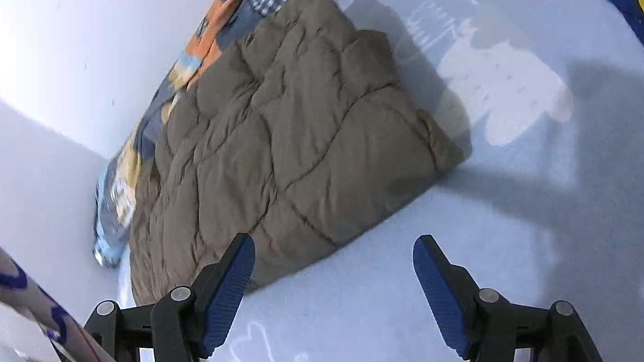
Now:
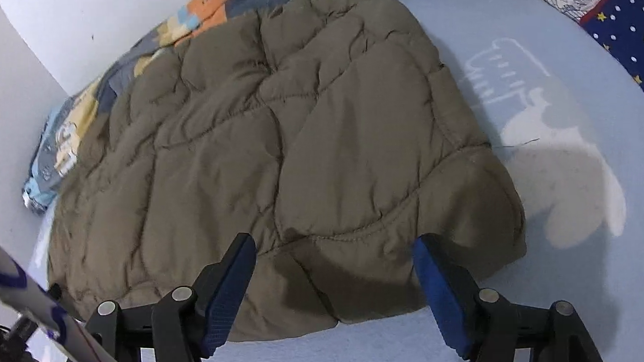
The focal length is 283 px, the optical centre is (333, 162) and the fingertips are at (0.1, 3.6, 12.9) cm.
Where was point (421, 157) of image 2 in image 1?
[335, 111]
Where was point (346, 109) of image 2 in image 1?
[295, 96]
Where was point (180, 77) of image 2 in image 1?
[199, 110]
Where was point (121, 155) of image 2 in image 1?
[172, 180]
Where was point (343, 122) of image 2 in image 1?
[295, 105]
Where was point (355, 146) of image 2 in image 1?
[303, 119]
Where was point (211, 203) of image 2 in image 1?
[236, 184]
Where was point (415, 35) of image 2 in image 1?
[335, 24]
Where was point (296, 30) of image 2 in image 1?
[266, 48]
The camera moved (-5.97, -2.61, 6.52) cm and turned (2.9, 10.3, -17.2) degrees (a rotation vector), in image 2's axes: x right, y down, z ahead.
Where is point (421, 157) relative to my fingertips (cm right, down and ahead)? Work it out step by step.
In image 1: (335, 111)
Lens distortion: small
With the camera's turn undone = (335, 111) rotated by (-2.9, -10.3, 17.2) degrees = (298, 120)
Shift in x = 298 - 421 = -123 px
Pixels from centre = 298 - 333 = -35 px
Depth = (focal length · move right - pixels from centre · move ahead) / shift = (283 · (-5.97) - (-35) · 6.52) / (-123) = (-1689.51 - (-228.2)) / (-123) = -1461.31 / (-123) = 11.9 cm
Right of the camera ≈ 3.9 cm
Down from the camera ≈ -0.2 cm
Offset = (right, down, depth) - fingertips = (3.9, -0.2, 11.9) - (0.1, 3.6, 12.9) = (3.8, -3.8, -1.0) cm
Between the fingers? no
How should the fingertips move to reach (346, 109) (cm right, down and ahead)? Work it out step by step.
In image 1: (295, 96)
Lens distortion: small
With the camera's turn undone = (295, 96) rotated by (-2.9, -10.3, 17.2) degrees = (263, 93)
Shift in x = 263 - 346 = -83 px
Pixels from centre = 263 - 333 = -70 px
Depth = (focal length · move right - pixels from centre · move ahead) / shift = (283 · (-5.97) - (-70) · 6.52) / (-83) = (-1689.51 - (-456.4)) / (-83) = -1233.11 / (-83) = 14.9 cm
Right of the camera = (x - centre x) · depth / focal length = (346 - 333) · 14.9 / 283 = 0.7 cm
Down from the camera = (y - centre y) · depth / focal length = (109 - 162) · 14.9 / 283 = -2.8 cm
Offset = (right, down, depth) - fingertips = (0.7, -2.8, 14.9) - (0.1, 3.6, 12.9) = (0.6, -6.4, 2.0) cm
Between the fingers? no
